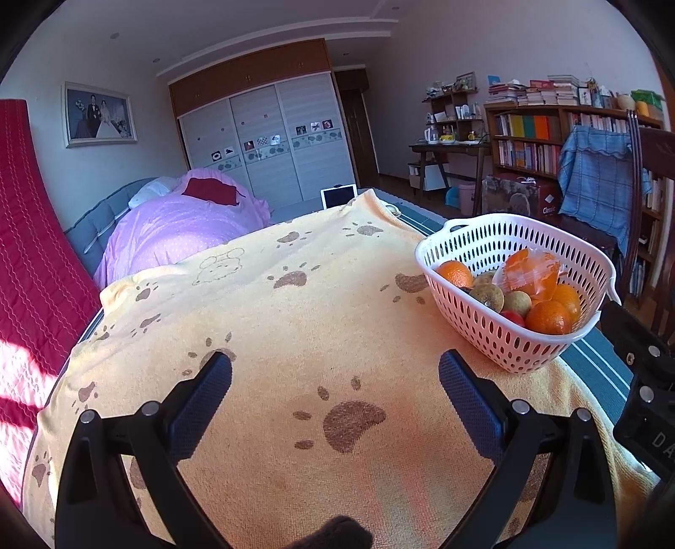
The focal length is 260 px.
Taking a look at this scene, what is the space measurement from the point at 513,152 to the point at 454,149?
1.996 feet

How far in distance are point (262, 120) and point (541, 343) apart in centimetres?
396.1

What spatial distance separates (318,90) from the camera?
3031mm

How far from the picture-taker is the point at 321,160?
138.63 inches

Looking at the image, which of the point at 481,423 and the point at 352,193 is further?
the point at 352,193

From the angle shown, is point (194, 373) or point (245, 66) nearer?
point (194, 373)

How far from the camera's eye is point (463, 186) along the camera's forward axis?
2.34 metres

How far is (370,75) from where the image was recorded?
3955 millimetres

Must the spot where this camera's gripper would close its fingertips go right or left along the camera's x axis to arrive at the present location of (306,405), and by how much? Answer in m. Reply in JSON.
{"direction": "left", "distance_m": 0.022}

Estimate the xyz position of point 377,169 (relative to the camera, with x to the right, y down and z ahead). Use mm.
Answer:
(917, -2377, 5241)

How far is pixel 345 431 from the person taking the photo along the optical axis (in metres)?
0.16

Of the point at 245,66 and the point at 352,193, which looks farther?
the point at 245,66

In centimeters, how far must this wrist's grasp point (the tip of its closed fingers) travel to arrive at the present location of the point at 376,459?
8.6

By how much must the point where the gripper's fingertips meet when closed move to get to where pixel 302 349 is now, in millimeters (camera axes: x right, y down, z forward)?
(-31, 32, 109)

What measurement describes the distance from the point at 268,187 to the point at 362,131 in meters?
2.84

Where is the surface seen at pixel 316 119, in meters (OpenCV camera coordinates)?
(-0.272, -2.297, 3.239)

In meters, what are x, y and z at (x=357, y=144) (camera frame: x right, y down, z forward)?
(0.484, -2.890, 5.069)

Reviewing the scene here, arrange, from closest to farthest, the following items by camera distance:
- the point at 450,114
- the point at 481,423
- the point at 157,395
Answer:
1. the point at 481,423
2. the point at 157,395
3. the point at 450,114

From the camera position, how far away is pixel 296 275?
13.62 inches

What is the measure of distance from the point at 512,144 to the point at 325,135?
259.8 centimetres

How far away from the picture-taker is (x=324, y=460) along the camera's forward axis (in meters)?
0.14

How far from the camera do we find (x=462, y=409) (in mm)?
77

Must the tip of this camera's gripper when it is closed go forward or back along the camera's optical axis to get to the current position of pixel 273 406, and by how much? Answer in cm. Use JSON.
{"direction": "forward", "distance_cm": 5.8}

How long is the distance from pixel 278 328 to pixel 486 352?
0.20 m

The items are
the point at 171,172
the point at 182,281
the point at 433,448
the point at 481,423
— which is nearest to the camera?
the point at 481,423

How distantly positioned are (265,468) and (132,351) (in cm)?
26.2

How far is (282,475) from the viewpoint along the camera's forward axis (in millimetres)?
135
